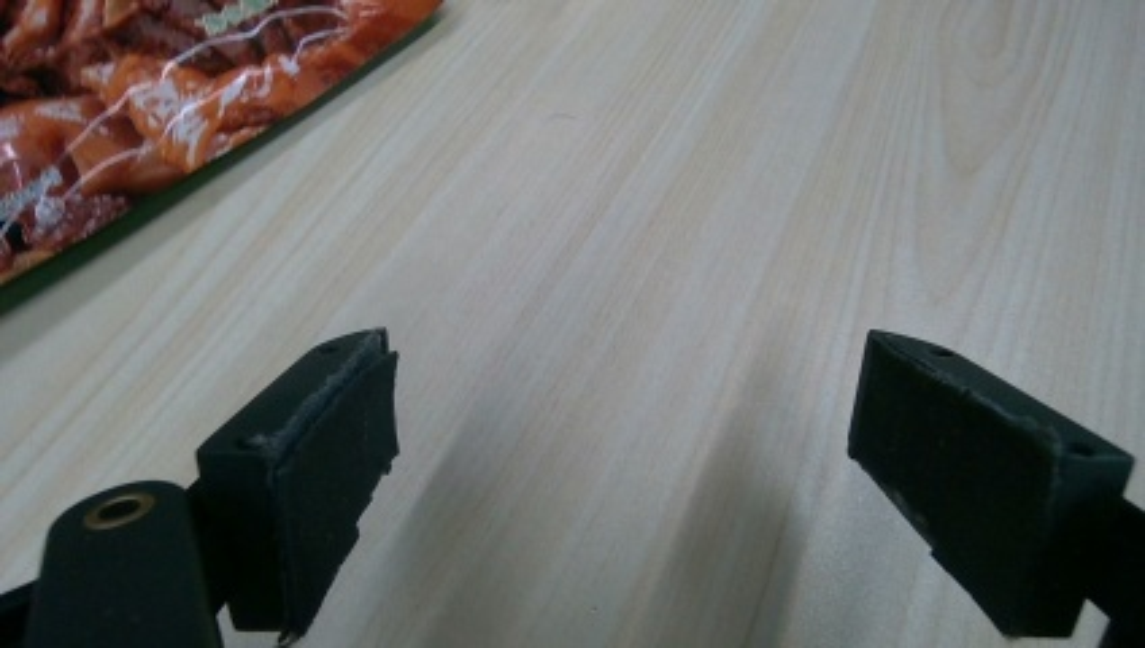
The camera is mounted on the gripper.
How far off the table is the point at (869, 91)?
0.0 cm
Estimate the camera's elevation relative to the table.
11.7 cm
